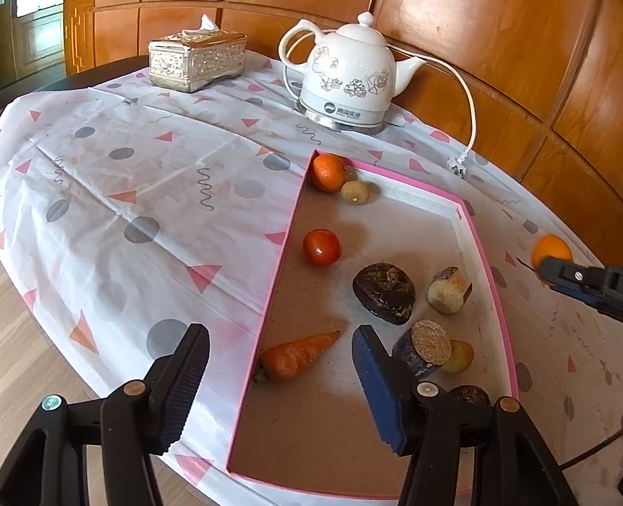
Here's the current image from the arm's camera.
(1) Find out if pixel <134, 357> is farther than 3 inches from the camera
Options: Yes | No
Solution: Yes
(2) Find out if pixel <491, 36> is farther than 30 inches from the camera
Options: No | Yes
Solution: No
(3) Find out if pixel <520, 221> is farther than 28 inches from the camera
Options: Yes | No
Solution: No
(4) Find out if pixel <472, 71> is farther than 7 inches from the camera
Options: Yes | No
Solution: Yes
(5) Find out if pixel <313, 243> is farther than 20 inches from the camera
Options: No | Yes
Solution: No
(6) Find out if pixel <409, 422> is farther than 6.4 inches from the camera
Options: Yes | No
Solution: No
